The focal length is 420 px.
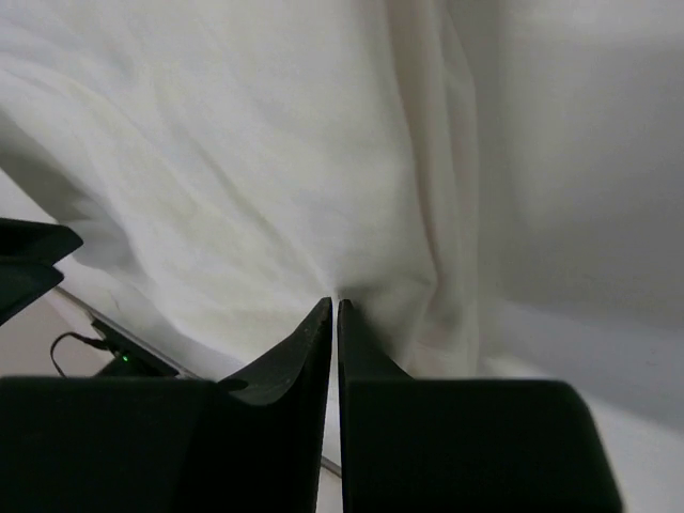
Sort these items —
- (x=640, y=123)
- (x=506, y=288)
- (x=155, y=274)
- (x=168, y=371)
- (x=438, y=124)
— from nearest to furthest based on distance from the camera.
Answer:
1. (x=640, y=123)
2. (x=438, y=124)
3. (x=506, y=288)
4. (x=155, y=274)
5. (x=168, y=371)

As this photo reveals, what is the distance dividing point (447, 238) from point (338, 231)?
0.124 ft

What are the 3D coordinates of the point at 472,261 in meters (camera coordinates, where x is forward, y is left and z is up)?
(0.120, -0.035, -0.002)

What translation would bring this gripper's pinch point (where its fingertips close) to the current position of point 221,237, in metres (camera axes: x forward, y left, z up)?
(0.046, 0.055, 0.026)

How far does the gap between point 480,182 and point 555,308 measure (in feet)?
0.140

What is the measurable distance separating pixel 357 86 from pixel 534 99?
42mm

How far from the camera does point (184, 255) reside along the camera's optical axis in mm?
231

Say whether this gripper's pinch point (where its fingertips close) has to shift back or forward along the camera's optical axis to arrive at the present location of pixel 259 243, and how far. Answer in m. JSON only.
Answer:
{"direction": "forward", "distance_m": 0.027}

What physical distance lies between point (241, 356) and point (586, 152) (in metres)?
0.223

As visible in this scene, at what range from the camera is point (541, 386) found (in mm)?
34

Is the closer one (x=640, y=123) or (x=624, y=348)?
(x=640, y=123)

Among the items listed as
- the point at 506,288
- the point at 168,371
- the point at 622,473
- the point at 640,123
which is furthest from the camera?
the point at 168,371

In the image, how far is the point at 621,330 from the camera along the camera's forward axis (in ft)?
0.353

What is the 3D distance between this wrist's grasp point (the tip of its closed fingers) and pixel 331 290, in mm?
10

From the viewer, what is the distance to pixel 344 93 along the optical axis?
108mm

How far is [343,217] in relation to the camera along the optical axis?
13.4cm

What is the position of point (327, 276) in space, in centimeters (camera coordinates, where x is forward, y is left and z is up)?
(15.4, 0.9, -0.8)

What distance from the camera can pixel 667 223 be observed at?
85mm

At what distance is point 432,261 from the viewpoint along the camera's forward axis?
12.5 centimetres

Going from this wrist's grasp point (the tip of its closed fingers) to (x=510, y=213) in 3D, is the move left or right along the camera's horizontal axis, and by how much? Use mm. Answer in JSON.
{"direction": "right", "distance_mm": 45}

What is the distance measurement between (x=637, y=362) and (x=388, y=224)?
0.252 feet

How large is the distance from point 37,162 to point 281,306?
22.6cm

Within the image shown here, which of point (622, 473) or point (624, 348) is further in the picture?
point (622, 473)

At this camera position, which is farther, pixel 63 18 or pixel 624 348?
pixel 63 18

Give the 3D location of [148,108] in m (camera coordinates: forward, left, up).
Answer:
(0.170, 0.083, 0.059)

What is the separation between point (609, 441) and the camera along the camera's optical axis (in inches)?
5.42

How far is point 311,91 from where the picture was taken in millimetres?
114
